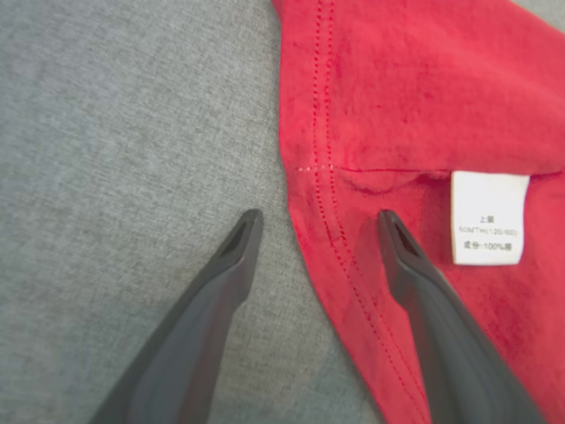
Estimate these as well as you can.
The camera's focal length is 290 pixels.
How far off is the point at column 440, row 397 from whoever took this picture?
5.9cm
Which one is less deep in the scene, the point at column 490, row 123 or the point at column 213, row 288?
the point at column 213, row 288
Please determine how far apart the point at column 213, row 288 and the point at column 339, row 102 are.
7.7cm
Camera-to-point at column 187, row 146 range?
9.5cm
